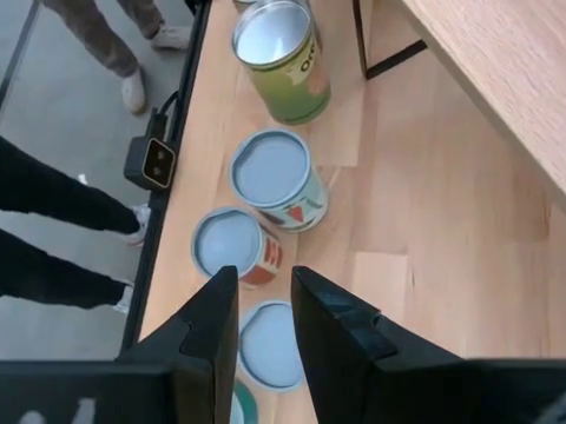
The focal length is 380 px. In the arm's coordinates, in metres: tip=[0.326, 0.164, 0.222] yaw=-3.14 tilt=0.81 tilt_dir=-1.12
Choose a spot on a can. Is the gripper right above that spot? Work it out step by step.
Can: pixel (276, 183)
Going straight down, the gripper lands at: (361, 328)
Gap right in the image ≈ -0.043 m
Gap up in the image ≈ 0.102 m
Image right, in the arm's axes = (cos(yaw), sin(yaw)) = (cos(-3.14), sin(-3.14)) = (-1.000, -0.002)
Image up, in the arm's axes = (-sin(yaw), cos(yaw)) = (0.002, -1.000)
Move = gap right × image right + gap up × image up = -0.043 × (-1.000, -0.002) + 0.102 × (0.002, -1.000) = (0.043, -0.102) m
Target = tip + move = (0.326, 0.164) + (0.043, -0.102) = (0.369, 0.062) m
Distance to move = √(0.043² + (-0.102)²) = 0.111 m
Lined up (within 0.02 m)? 0.111 ≥ 0.02, so no
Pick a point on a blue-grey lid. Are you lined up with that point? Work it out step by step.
Blue-grey lid: pixel (226, 240)
Going straight down, the gripper lands at: (361, 328)
Gap right in the image ≈ -0.095 m
Gap up in the image ≈ 0.069 m
Image right, in the arm's axes = (cos(yaw), sin(yaw)) = (cos(-3.14), sin(-3.14)) = (-1.000, -0.002)
Image up, in the arm's axes = (-sin(yaw), cos(yaw)) = (0.002, -1.000)
Move = gap right × image right + gap up × image up = -0.095 × (-1.000, -0.002) + 0.069 × (0.002, -1.000) = (0.095, -0.069) m
Target = tip + move = (0.326, 0.164) + (0.095, -0.069) = (0.421, 0.095) m
Distance to move = √(0.095² + (-0.069)²) = 0.117 m
Lined up (within 0.02 m)? 0.117 ≥ 0.02, so no
